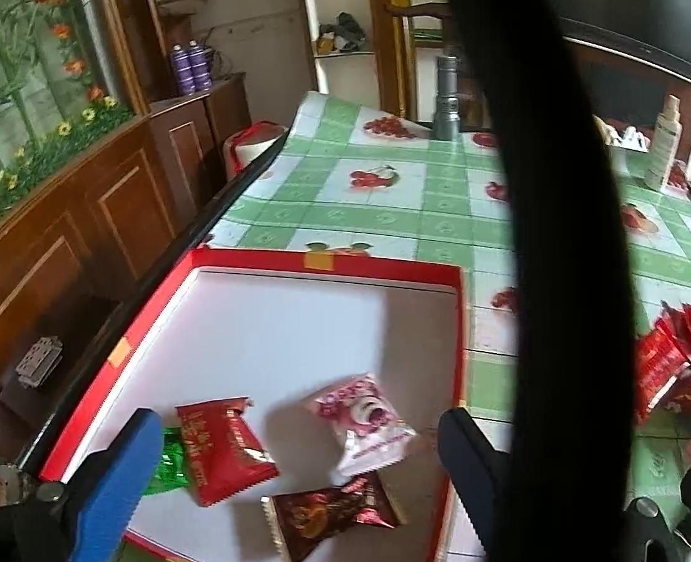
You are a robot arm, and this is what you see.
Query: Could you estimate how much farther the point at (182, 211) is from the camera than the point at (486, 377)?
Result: 116.6 centimeters.
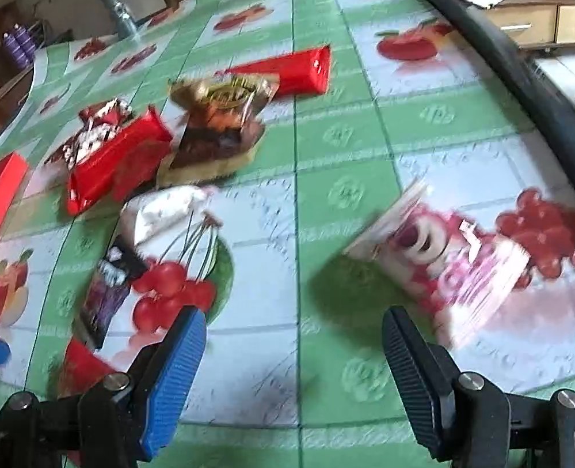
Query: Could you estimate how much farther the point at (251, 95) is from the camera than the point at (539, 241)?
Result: 6.9 centimeters.
